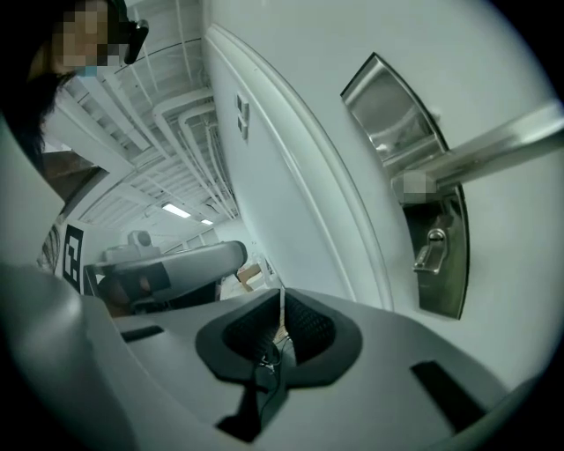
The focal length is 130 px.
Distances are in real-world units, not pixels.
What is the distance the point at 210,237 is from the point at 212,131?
368.5cm

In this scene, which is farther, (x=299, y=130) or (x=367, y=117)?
(x=299, y=130)

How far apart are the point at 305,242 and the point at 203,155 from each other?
82.15 inches

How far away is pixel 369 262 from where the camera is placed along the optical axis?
21.3cm

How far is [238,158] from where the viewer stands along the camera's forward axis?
893mm

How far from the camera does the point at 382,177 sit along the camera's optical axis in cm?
13.6

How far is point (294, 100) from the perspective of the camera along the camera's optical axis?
19.5cm

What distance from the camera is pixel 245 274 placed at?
3030 millimetres

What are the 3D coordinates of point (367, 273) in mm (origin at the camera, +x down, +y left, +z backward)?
(97, -165, -225)

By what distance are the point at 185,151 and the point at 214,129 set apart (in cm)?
48.4

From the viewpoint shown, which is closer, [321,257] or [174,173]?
[321,257]

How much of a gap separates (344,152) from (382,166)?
0.204 ft

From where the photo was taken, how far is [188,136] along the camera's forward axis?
3.470 ft

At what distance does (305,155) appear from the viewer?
0.235m

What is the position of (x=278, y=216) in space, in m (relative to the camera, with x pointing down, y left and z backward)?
(-0.036, 0.019, -0.636)

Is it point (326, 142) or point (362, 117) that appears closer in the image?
point (362, 117)

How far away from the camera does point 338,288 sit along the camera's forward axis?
14.76 inches

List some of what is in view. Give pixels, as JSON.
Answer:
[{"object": "handle", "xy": [493, 145]}, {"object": "small metal key", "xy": [429, 252]}]
